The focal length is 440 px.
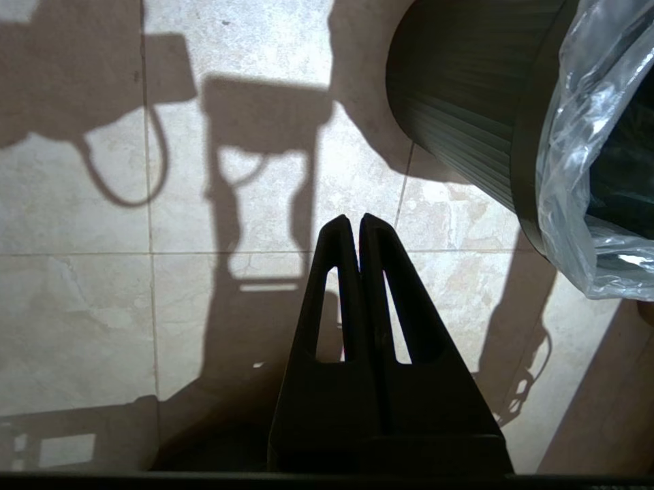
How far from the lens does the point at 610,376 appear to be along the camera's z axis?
87.9cm

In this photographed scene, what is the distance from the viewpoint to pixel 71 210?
0.467m

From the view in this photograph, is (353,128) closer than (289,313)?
Yes

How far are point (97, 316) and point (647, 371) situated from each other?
3.343ft

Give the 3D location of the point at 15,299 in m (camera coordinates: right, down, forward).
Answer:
(-0.357, 0.063, 0.489)

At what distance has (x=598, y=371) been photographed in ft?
2.827

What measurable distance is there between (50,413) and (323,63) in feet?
1.827

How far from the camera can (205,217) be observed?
51.3cm

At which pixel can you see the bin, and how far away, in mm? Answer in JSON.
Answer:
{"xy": [458, 102], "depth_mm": 358}

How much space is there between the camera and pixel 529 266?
690 mm

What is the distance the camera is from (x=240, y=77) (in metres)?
0.462

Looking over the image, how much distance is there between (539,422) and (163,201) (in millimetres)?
820

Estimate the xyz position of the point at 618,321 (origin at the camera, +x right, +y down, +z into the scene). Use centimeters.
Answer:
(52.2, 13.8, 81.2)

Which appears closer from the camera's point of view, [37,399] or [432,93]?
[432,93]

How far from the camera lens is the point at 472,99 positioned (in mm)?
338

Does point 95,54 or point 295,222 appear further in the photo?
point 295,222

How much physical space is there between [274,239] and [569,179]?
36.5 centimetres

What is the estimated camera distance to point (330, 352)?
0.653 m
